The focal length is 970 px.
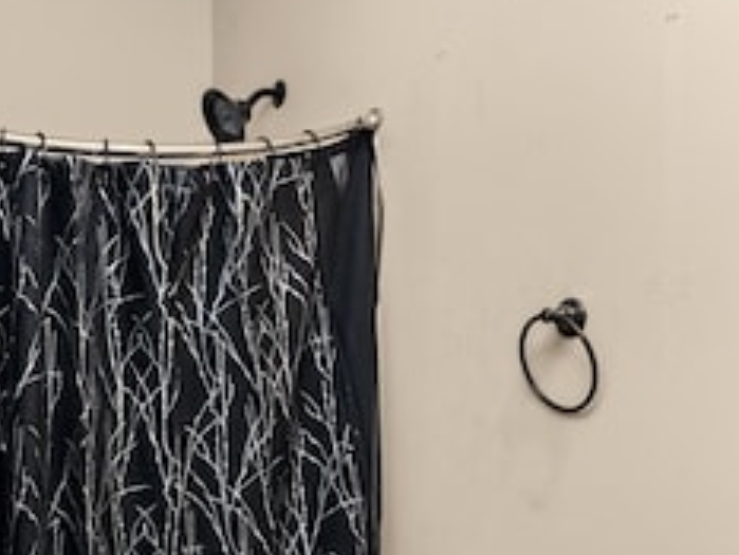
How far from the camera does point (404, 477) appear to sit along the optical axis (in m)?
1.95

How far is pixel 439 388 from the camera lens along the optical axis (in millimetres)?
1871

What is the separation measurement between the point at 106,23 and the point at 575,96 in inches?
56.9

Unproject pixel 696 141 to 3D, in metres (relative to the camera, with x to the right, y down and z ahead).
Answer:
(0.46, -0.19, 1.45)

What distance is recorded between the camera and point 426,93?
194cm

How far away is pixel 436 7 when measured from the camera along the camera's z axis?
194 cm

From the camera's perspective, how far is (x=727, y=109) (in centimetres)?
142

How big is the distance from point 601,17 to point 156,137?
143 cm

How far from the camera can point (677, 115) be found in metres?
1.48

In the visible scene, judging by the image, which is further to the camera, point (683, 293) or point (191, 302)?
point (191, 302)

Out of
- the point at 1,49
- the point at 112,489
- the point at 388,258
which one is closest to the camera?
the point at 112,489

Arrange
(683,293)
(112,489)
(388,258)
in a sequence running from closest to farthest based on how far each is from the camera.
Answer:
(683,293)
(112,489)
(388,258)

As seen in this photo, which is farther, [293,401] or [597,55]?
[293,401]

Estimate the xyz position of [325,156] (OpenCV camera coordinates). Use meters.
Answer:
(-0.10, -0.24, 2.04)

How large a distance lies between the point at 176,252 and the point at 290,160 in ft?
1.08

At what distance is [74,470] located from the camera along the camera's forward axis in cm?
168

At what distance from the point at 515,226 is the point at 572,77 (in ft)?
0.85

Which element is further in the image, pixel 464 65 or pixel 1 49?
pixel 1 49

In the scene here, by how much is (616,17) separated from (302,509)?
1.04 meters

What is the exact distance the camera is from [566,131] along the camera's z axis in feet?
5.42

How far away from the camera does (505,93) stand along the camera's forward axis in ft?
5.80

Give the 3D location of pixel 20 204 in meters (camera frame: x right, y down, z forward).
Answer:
(-0.61, -0.12, 1.66)

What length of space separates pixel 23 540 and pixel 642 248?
3.68ft
